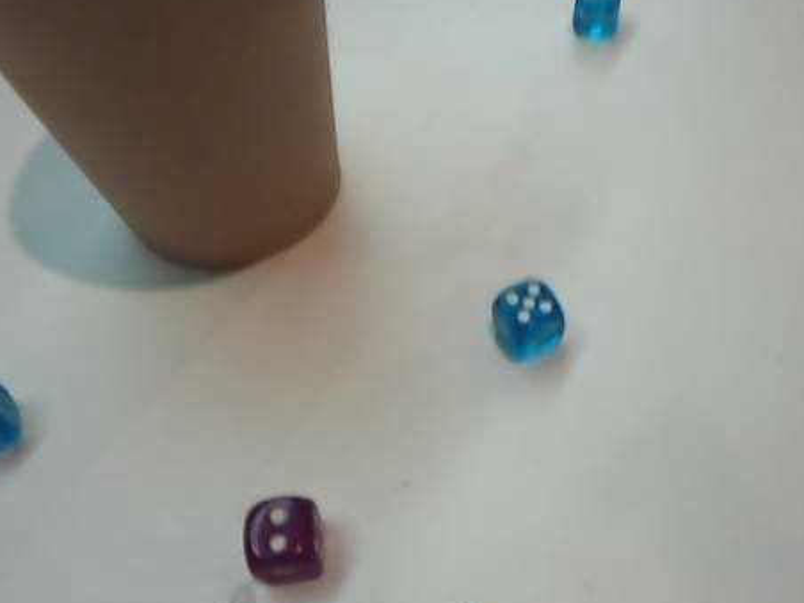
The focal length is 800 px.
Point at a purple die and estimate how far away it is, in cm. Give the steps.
Position in the image: (283, 525)
Edges: (283, 497), (283, 582)
Size in pixels = 582 - 497 = 85 px
Actual size ≈ 1.4 cm
Distance from the camera = focal length × actual size / size in pixels = 800 × 1.4 / 85 = 13.2 cm
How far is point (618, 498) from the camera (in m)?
0.15
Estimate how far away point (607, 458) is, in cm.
15.3
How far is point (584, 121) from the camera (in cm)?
20.3
